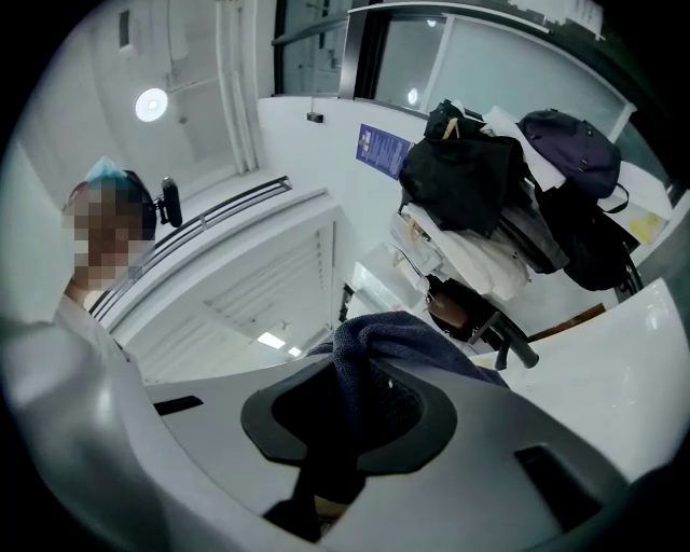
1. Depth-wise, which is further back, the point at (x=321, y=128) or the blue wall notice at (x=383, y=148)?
The point at (x=321, y=128).
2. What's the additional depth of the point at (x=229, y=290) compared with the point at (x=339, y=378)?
66.8 inches.
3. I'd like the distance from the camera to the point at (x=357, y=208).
63.3 inches.
